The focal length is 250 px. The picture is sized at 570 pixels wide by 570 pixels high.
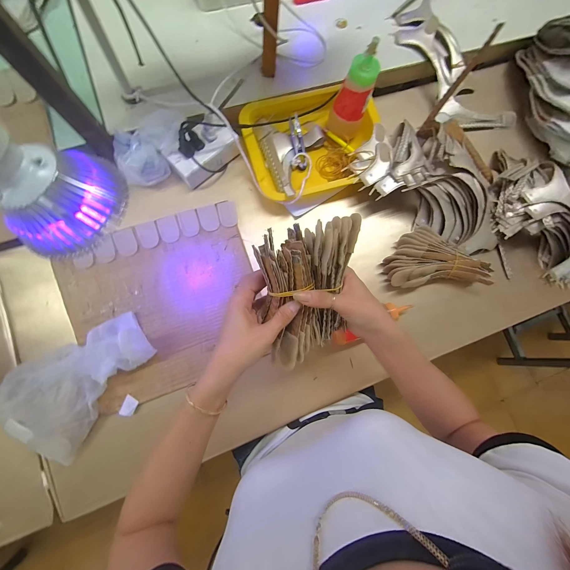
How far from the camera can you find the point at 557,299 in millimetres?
480

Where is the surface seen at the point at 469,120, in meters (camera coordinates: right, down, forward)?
(0.378, -0.337, 0.512)

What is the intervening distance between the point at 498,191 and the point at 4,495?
3.312 feet

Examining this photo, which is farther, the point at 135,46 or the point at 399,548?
the point at 135,46

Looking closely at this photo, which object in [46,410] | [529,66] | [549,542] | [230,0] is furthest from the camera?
[529,66]

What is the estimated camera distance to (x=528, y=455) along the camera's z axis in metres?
0.226

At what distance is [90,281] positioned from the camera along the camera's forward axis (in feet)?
1.358

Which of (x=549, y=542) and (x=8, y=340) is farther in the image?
(x=8, y=340)

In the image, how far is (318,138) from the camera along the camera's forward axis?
1.543ft

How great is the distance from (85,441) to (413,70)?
900 mm

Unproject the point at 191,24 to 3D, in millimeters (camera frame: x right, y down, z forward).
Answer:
(-173, -483, 462)

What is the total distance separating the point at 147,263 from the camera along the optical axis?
0.429 meters

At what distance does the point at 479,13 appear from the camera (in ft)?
1.779

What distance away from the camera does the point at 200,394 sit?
10.43 inches

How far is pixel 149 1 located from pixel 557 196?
806 mm

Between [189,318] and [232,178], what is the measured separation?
0.885 ft

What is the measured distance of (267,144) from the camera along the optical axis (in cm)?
47.2

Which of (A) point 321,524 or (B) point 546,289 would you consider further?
(B) point 546,289

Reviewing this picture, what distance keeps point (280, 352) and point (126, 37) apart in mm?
530

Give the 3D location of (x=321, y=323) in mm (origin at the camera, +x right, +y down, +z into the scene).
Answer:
(48, 50, 322)

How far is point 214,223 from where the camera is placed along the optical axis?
0.446 m

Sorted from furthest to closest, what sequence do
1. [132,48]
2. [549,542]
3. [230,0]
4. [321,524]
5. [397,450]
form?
[230,0] → [132,48] → [397,450] → [321,524] → [549,542]

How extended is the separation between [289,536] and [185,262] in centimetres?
38.2
